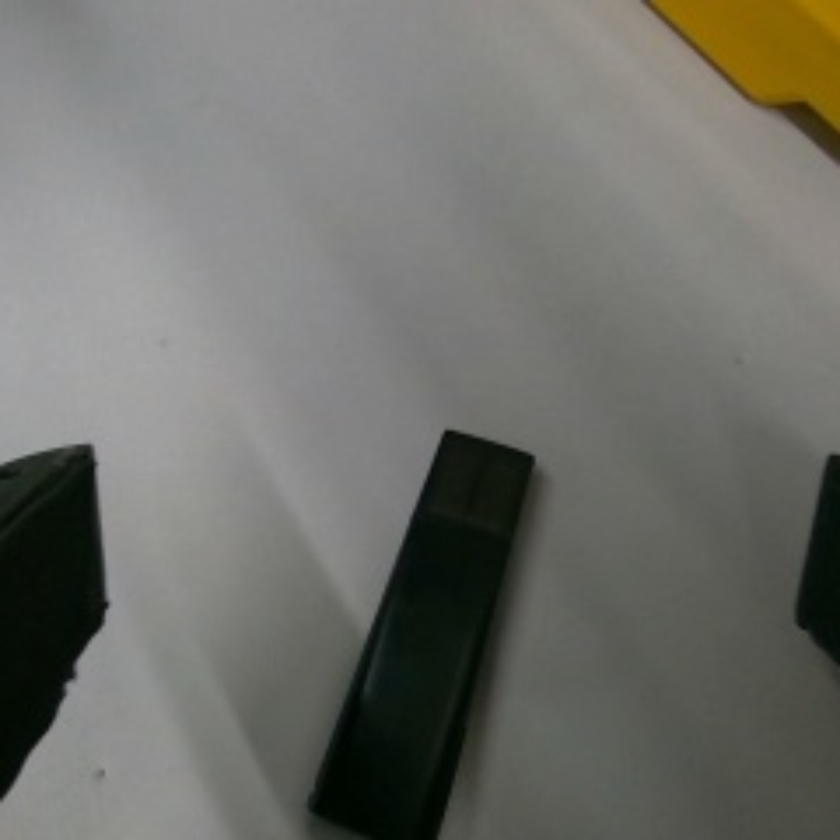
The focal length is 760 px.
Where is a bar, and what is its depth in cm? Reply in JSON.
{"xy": [428, 638], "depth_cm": 11.2}
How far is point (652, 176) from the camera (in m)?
0.15
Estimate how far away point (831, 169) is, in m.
0.15
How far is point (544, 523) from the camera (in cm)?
12.8
